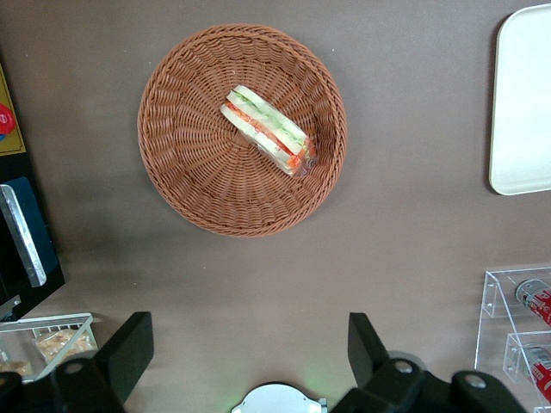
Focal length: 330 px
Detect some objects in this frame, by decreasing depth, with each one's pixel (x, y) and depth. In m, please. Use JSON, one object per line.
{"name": "white wire basket", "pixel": [16, 338], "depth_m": 0.636}
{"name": "clear acrylic rack", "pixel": [507, 327], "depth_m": 0.623}
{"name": "packaged bread", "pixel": [49, 344], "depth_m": 0.612}
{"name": "white tray", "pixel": [81, 323], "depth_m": 0.608}
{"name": "brown wicker basket", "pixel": [195, 158], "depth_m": 0.520}
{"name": "white tray", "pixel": [521, 153], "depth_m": 0.514}
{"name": "wrapped sandwich", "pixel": [275, 134], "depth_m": 0.413}

